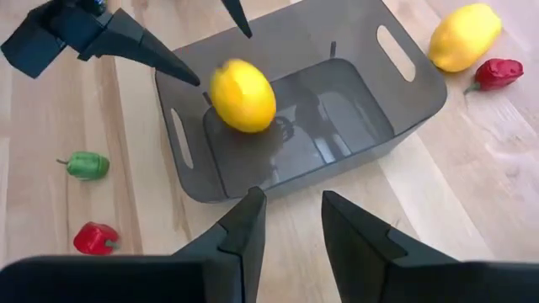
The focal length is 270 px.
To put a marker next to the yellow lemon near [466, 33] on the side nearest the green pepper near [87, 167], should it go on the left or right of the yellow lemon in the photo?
Left

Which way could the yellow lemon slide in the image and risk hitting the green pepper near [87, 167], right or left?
Left

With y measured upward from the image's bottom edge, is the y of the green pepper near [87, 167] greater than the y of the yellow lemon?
No

